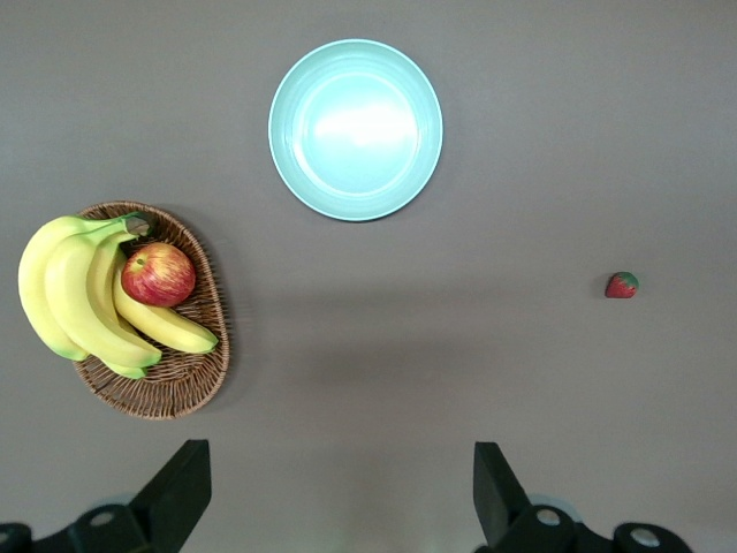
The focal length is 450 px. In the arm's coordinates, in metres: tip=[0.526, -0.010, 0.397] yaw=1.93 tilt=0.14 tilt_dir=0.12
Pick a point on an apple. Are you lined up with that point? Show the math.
Apple: pixel (157, 277)
Going straight down, the gripper lands at: (374, 258)
Offset right in the picture ≈ -0.245 m
Offset up in the picture ≈ -0.007 m
Picture right, in the arm's axes = (cos(yaw), sin(yaw)) = (cos(1.93), sin(1.93)) = (-0.352, 0.936)
Picture up, in the arm's axes = (-sin(yaw), cos(yaw)) = (-0.936, -0.352)
Move = offset right × picture right + offset up × picture up = -0.245 × (-0.352, 0.936) + (-0.007) × (-0.936, -0.352) = (0.093, -0.227) m
Goal = tip + move = (0.526, -0.010) + (0.093, -0.227) = (0.619, -0.237) m
Distance to move = √(0.093² + (-0.227)²) = 0.245 m
Lined up (within 0.02 m)? 0.245 ≥ 0.02, so no
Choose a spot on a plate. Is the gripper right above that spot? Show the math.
Plate: pixel (354, 118)
Going straight down, the gripper lands at: (374, 258)
Offset right in the picture ≈ -0.021 m
Offset up in the picture ≈ 0.165 m
Picture right, in the arm's axes = (cos(yaw), sin(yaw)) = (cos(1.93), sin(1.93)) = (-0.352, 0.936)
Picture up, in the arm's axes = (-sin(yaw), cos(yaw)) = (-0.936, -0.352)
Move = offset right × picture right + offset up × picture up = -0.021 × (-0.352, 0.936) + 0.165 × (-0.936, -0.352) = (-0.147, -0.078) m
Goal = tip + move = (0.526, -0.010) + (-0.147, -0.078) = (0.379, -0.088) m
Distance to move = √((-0.147)² + (-0.078)²) = 0.166 m
Lined up (within 0.02 m)? 0.166 ≥ 0.02, so no
